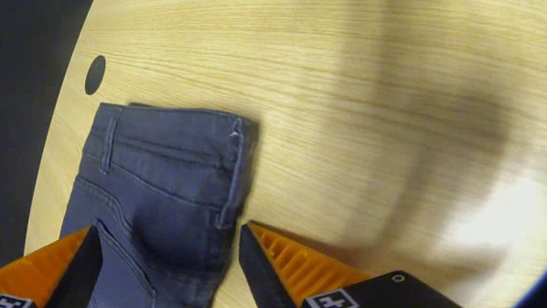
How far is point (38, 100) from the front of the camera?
1.049 ft

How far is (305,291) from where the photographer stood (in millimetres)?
95

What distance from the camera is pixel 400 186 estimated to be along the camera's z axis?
126 millimetres

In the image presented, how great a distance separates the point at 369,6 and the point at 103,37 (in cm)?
31.9

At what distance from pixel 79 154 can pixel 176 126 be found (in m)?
0.203

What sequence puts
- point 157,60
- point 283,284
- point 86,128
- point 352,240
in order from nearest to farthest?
point 283,284 < point 352,240 < point 157,60 < point 86,128

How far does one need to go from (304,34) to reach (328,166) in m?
0.084

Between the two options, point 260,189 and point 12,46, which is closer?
point 260,189

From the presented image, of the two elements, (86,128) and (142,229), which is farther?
(86,128)

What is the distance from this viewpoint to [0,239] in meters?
0.328

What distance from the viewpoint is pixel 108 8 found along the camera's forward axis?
0.300m

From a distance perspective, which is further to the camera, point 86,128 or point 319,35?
point 86,128

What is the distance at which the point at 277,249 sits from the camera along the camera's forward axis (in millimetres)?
127

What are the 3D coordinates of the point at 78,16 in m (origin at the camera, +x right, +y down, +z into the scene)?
(-0.282, -0.234, 0.318)

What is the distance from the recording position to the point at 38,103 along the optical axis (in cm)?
32.1

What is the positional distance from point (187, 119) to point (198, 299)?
12.8cm

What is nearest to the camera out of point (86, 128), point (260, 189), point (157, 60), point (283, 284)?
point (283, 284)

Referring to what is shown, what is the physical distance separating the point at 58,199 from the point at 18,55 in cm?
24.3

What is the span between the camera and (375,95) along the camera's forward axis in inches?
5.35

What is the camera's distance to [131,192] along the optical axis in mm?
186

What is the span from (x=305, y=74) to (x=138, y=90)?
0.533ft

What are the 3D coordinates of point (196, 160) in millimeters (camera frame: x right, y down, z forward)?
(-44, 5, 163)

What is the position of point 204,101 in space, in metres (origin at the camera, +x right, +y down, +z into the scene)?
(-0.047, -0.041, 0.191)
